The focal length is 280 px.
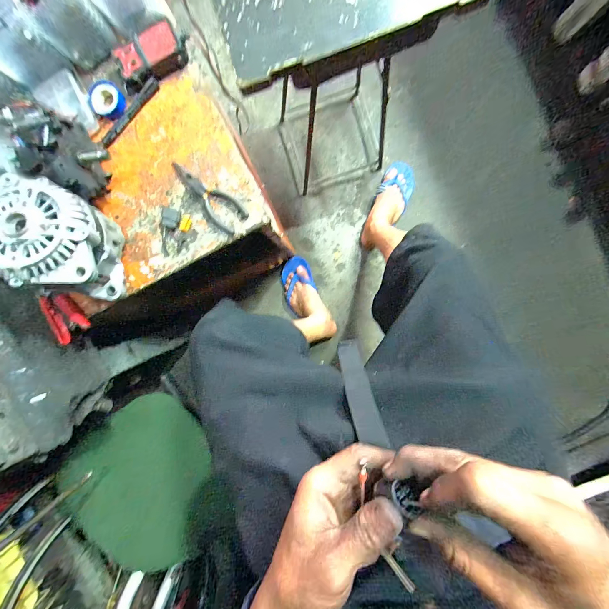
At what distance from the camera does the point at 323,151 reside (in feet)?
3.049

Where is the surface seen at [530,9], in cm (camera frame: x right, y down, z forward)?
(67.4, -88.1, 83.2)

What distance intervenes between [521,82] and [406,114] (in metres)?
0.370

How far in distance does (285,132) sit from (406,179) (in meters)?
0.426

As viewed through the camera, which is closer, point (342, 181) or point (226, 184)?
point (226, 184)

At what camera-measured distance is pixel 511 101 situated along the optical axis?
0.885m

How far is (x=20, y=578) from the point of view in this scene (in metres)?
0.604

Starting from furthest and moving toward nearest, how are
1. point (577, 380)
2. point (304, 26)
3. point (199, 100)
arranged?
1. point (577, 380)
2. point (199, 100)
3. point (304, 26)

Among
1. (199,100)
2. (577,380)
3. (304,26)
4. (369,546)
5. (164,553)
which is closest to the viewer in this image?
(369,546)

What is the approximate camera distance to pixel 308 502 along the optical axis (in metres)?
0.220

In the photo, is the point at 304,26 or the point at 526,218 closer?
the point at 304,26

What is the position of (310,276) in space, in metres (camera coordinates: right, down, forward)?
(0.021, -0.092, 0.923)

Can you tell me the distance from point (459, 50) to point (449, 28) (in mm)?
66

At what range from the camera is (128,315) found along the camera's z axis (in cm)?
68.4

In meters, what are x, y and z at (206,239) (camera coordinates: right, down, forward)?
(-0.165, -0.109, 0.470)

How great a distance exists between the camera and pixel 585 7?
2.414 feet

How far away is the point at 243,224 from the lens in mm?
461

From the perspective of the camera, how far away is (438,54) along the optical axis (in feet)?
2.811

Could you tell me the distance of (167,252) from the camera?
476mm

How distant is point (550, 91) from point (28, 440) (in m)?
1.555

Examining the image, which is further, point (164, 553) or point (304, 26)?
point (164, 553)

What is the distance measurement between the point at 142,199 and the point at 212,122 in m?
0.176

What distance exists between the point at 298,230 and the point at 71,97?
619mm
